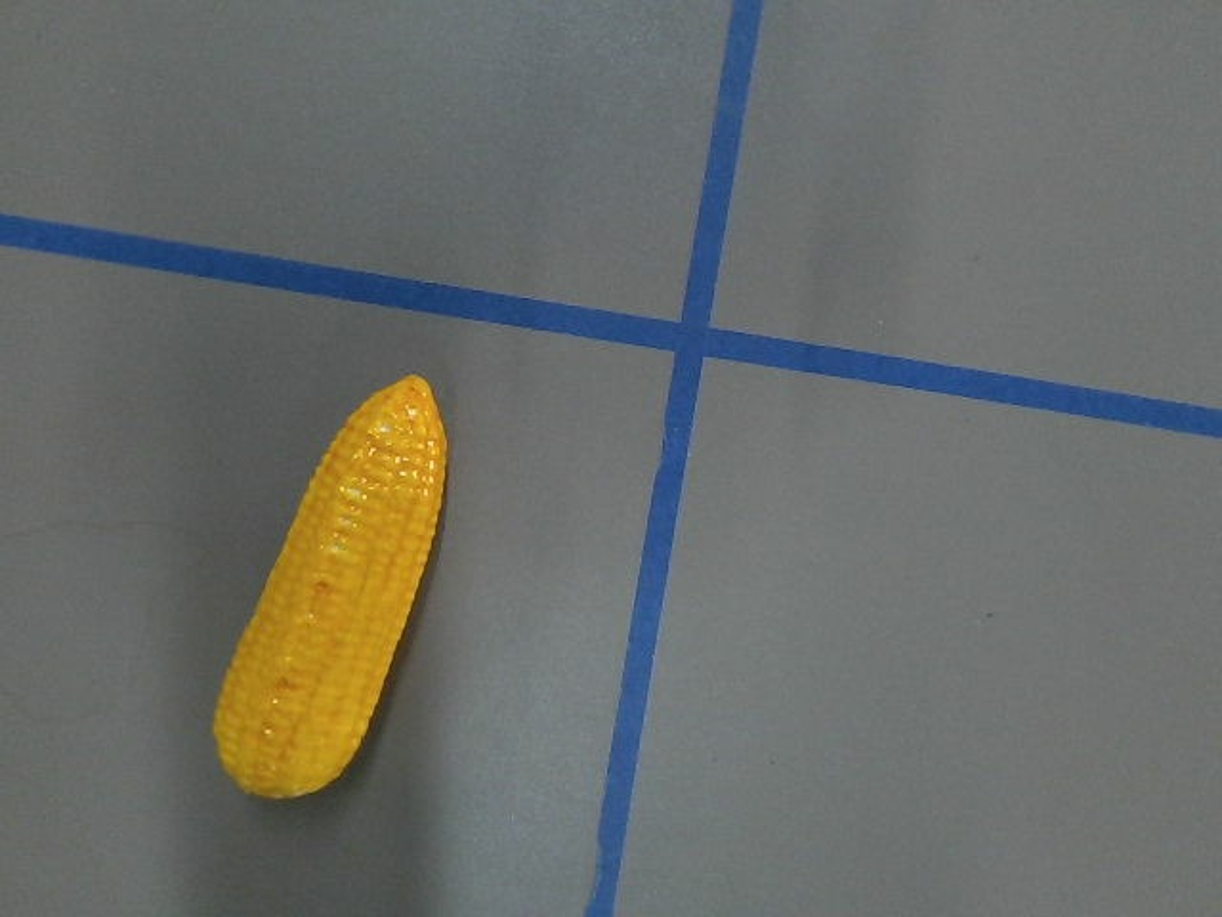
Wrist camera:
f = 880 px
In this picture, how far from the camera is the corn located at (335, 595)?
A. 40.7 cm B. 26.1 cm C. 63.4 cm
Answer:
B.
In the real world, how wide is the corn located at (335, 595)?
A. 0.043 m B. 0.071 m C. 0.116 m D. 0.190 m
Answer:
A.
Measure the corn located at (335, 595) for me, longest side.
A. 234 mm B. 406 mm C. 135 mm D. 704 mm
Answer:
C.
